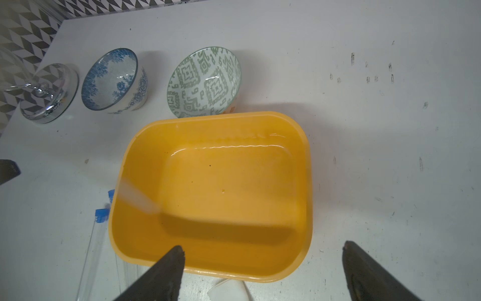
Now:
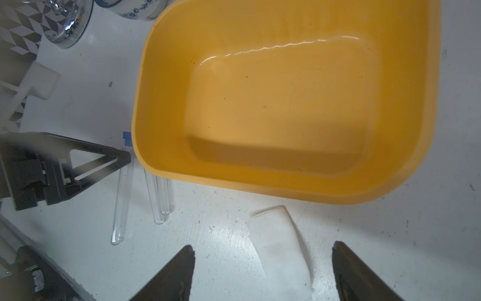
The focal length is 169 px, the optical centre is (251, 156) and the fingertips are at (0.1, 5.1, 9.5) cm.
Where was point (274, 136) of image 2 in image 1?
[231, 214]
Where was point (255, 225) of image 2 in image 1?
[216, 294]
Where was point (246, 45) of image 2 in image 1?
[209, 143]
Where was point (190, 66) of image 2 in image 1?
[164, 155]
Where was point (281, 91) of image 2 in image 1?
[235, 179]
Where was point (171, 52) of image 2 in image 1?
[148, 151]
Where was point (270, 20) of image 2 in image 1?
[224, 135]
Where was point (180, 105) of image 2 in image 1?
[154, 188]
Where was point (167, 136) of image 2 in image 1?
[140, 218]
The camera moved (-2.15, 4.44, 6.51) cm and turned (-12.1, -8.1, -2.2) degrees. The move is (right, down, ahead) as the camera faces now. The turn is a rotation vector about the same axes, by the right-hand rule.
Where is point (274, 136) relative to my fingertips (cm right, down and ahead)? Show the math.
In image 1: (231, 214)
Lens distortion: small, but non-square pixels can throw off triangulation
Depth ≈ 18.3 cm
Right of the camera = (x − centre x) × depth / focal length = (274 − 251) × 18.3 / 169 = 2.5 cm
Down from the camera = (y − centre y) × depth / focal length = (136 − 156) × 18.3 / 169 = -2.2 cm
From the fingertips = (right, down, depth) − fingertips = (2.5, -2.2, 18.3) − (0.1, 5.1, 9.5) = (2.4, -7.3, 8.8) cm
Between the fingers? no
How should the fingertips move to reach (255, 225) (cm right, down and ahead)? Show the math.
In image 1: (216, 294)
Lens distortion: small
Without the rotation = (216, 294) rotated by (12.1, 8.1, 2.2) degrees = (239, 240)
Disparity in x = 239 − 255 = -16 px
Pixels from centre = 239 − 251 = -12 px
Depth = (focal length × move right − pixels from centre × move ahead) / disparity = (169 × (-2.15) − (-12) × 6.51) / (-16) = (-363.35 − (-78.12)) / (-16) = -285.23 / (-16) = 17.8 cm
Right of the camera ≈ 0.4 cm
Down from the camera ≈ 6.8 cm
From the fingertips = (right, down, depth) − fingertips = (0.4, 6.8, 17.8) − (0.1, 5.1, 9.5) = (0.3, 1.7, 8.3) cm
Between the fingers? no
